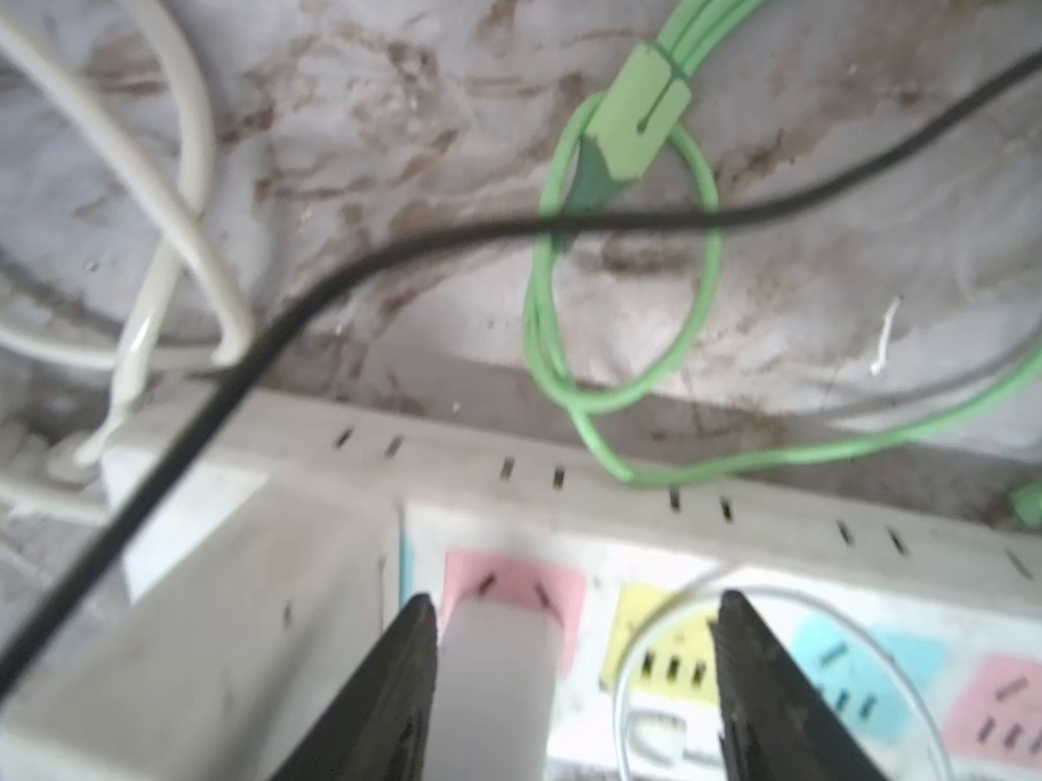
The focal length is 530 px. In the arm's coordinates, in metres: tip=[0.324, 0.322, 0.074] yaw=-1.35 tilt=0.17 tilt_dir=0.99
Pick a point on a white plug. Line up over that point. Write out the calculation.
White plug: at (499, 677)
Going straight down, the gripper lands at: (595, 513)
Gap right in the picture ≈ -0.018 m
Gap up in the picture ≈ -0.025 m
Picture right, in the arm's axes = (cos(yaw), sin(yaw)) = (cos(-1.35), sin(-1.35)) = (0.219, -0.976)
Picture up, in the arm's axes = (-sin(yaw), cos(yaw)) = (0.976, 0.219)
Move = gap right × picture right + gap up × picture up = -0.018 × (0.219, -0.976) + (-0.025) × (0.976, 0.219) = (-0.028, 0.012) m
Target = tip + move = (0.324, 0.322) + (-0.028, 0.012) = (0.296, 0.334) m
Distance to move = √((-0.028)² + 0.012²) = 0.030 m
Lined up before moving (within 0.02 m)? 0.030 ≥ 0.02, so no
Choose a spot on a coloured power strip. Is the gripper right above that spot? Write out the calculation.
Coloured power strip: at (774, 538)
Going straight down, the gripper lands at: (595, 513)
Gap right in the picture ≈ 0.042 m
Gap up in the picture ≈ -0.006 m
Picture right, in the arm's axes = (cos(yaw), sin(yaw)) = (cos(-1.35), sin(-1.35)) = (0.219, -0.976)
Picture up, in the arm's axes = (-sin(yaw), cos(yaw)) = (0.976, 0.219)
Move = gap right × picture right + gap up × picture up = 0.042 × (0.219, -0.976) + (-0.006) × (0.976, 0.219) = (0.003, -0.042) m
Target = tip + move = (0.324, 0.322) + (0.003, -0.042) = (0.327, 0.280) m
Distance to move = √(0.003² + (-0.042)²) = 0.042 m
Lined up (within 0.02 m)? 0.042 ≥ 0.02, so no
